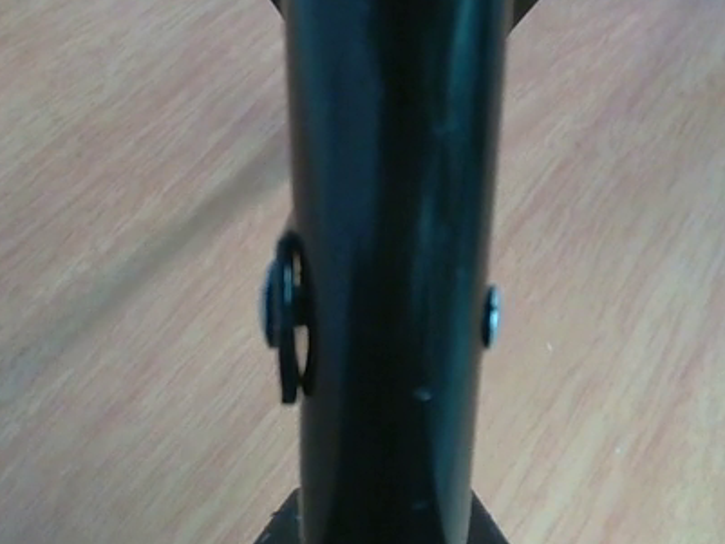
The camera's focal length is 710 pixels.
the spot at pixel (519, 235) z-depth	0.212 m.
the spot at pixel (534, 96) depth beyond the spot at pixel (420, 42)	0.196 m.
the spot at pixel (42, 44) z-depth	0.247 m.
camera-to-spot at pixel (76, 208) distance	0.212 m.
